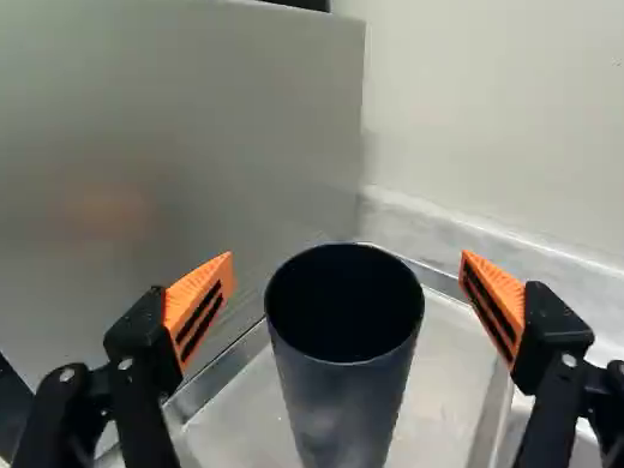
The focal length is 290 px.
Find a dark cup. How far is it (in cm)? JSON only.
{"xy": [342, 303], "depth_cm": 21.6}
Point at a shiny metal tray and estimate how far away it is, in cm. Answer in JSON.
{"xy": [228, 421], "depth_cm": 24.8}
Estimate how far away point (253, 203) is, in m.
0.256
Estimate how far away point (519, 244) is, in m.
0.351
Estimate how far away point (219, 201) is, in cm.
22.6
